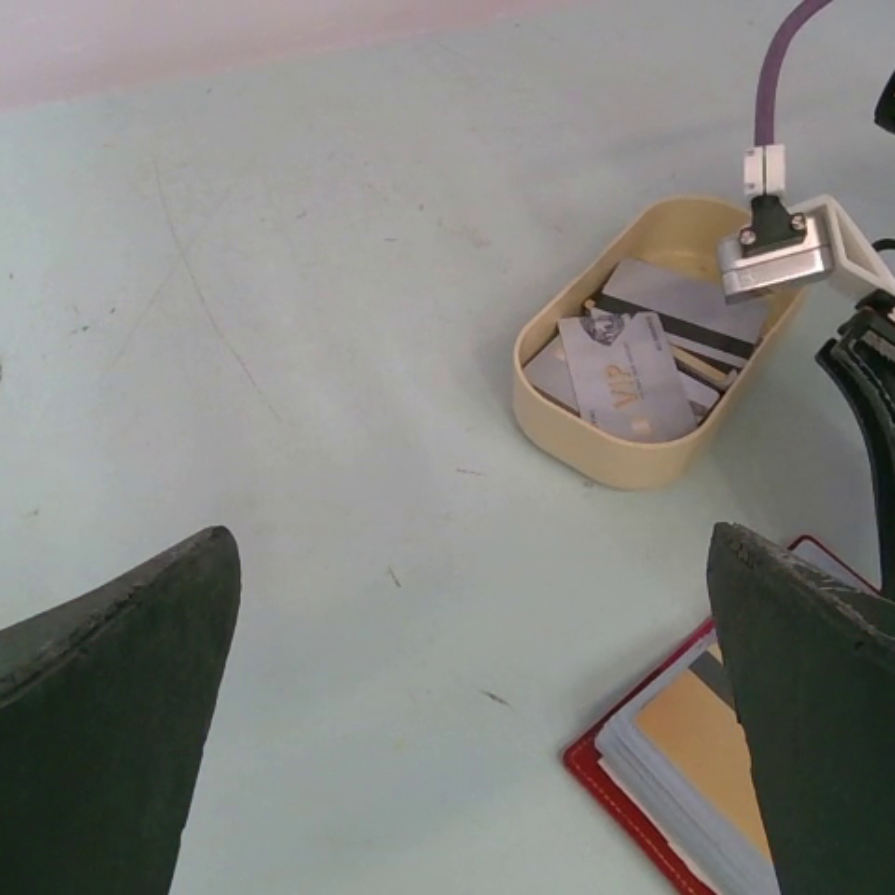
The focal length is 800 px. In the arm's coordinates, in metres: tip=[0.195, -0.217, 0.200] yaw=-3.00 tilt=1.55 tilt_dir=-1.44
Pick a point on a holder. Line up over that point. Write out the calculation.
Holder: at (659, 774)
Where the gripper would land: (457, 813)
Offset right in the image ≈ 0.073 m
Offset up in the image ≈ 0.008 m
Image right, in the arm's axes = (cos(yaw), sin(yaw)) = (cos(-3.00), sin(-3.00)) = (-0.990, -0.141)
Image up, in the arm's axes = (-sin(yaw), cos(yaw)) = (0.141, -0.990)
Move = offset right · image right + offset up · image up = 0.073 · (-0.990, -0.141) + 0.008 · (0.141, -0.990) = (-0.071, -0.018) m
Goal = tip + move = (0.195, -0.217) + (-0.071, -0.018) = (0.124, -0.235) m
Length of the move = √((-0.071)² + (-0.018)²) = 0.073 m
Lined up already (within 0.02 m)? 0.073 ≥ 0.02, so no
